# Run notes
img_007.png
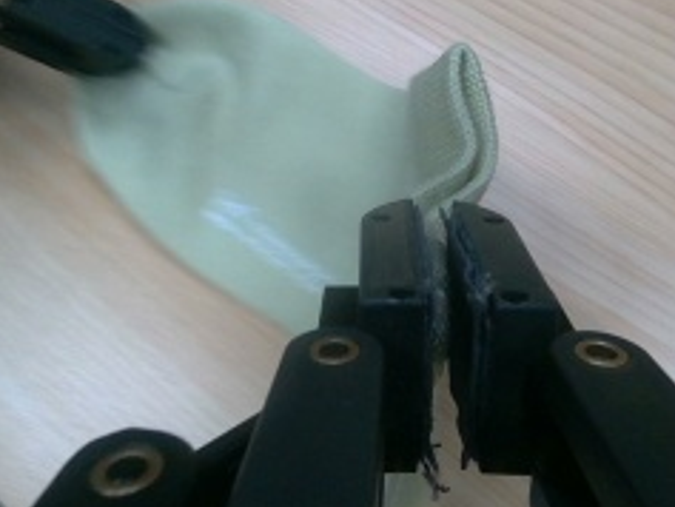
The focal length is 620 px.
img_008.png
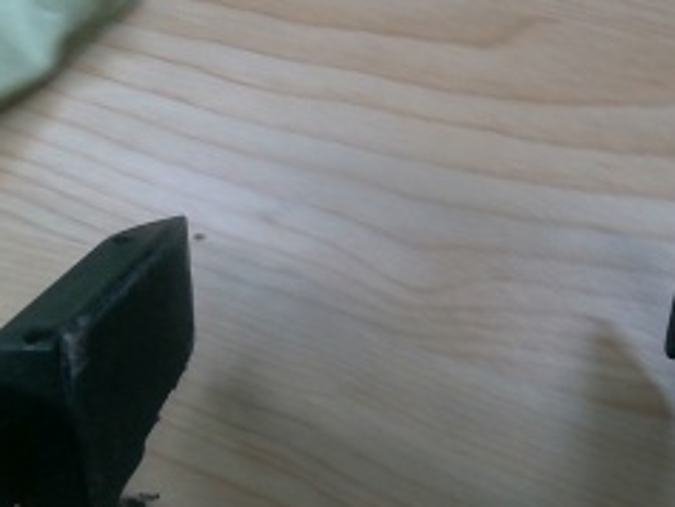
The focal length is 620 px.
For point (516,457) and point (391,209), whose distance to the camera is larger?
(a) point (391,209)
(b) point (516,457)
a
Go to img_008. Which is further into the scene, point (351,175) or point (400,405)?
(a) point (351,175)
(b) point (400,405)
a
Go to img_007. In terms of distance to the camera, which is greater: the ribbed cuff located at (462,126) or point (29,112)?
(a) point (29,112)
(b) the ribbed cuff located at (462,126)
a
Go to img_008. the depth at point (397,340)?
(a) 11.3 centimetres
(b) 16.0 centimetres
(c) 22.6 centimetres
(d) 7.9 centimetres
a
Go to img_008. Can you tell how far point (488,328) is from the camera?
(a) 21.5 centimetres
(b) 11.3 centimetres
b
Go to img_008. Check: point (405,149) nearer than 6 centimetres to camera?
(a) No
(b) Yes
a
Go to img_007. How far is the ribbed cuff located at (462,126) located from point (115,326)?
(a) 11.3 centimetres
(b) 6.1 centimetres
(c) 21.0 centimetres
a
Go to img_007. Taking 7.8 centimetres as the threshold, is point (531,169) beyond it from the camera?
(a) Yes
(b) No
a
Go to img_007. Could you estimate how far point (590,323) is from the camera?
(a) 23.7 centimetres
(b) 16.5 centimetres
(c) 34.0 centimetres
b
